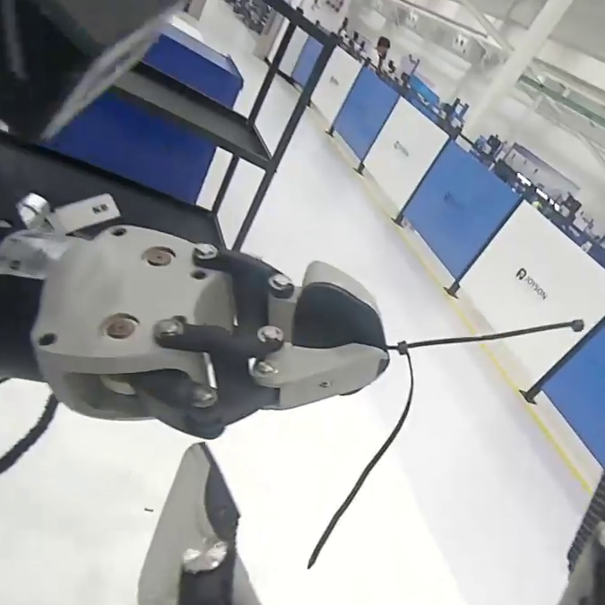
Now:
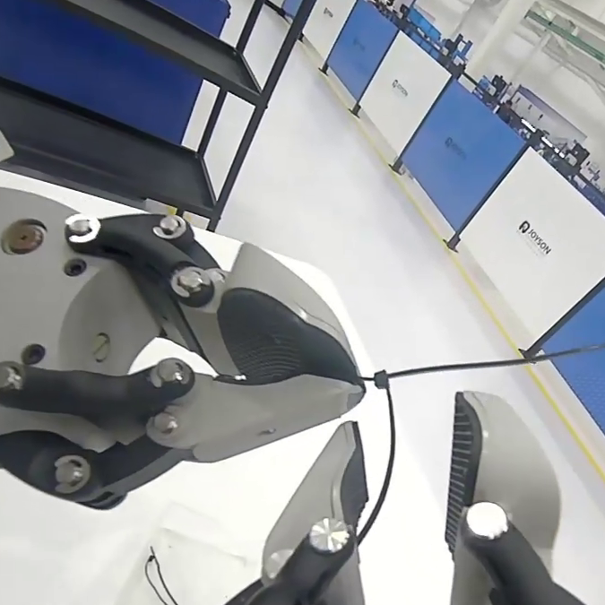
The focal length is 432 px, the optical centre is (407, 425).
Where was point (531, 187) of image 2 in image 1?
[526, 237]
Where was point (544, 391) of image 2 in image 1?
[547, 430]
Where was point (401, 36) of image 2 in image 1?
[401, 101]
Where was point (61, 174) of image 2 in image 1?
hidden
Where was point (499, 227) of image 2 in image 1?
[497, 274]
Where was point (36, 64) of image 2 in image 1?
[68, 133]
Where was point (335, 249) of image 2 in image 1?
hidden
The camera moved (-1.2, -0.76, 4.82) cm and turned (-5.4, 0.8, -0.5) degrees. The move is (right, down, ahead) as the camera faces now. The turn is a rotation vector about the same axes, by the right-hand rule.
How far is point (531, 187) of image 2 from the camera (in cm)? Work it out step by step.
Same point in image 1: (526, 237)
Lens distortion: small
With the camera's turn undone = (526, 237) rotated by (5.4, -0.8, 0.5) degrees = (527, 188)
Shift in x = 527 − 531 = -4 px, too small to triangulate
Depth by eye ≈ 351.8 cm
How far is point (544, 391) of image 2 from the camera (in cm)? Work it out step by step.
Same point in image 1: (547, 430)
Lens distortion: small
With the camera's turn undone = (547, 430) rotated by (5.4, -0.8, 0.5) degrees = (541, 390)
Shift in x = 541 − 544 = -3 px, too small to triangulate
Depth by eye ≈ 330.6 cm
